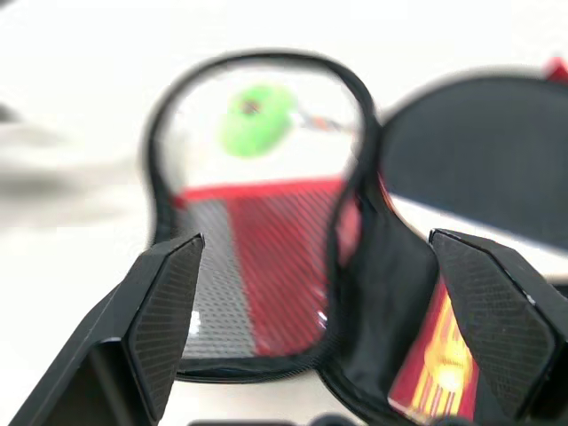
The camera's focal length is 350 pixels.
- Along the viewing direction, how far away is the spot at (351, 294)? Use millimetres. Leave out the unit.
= 189
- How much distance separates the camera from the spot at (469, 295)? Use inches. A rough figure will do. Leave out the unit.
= 3
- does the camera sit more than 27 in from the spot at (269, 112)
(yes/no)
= no
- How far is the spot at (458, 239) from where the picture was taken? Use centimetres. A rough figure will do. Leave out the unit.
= 9
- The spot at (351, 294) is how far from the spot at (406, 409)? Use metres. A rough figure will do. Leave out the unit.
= 0.06
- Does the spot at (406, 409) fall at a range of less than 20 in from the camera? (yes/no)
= yes
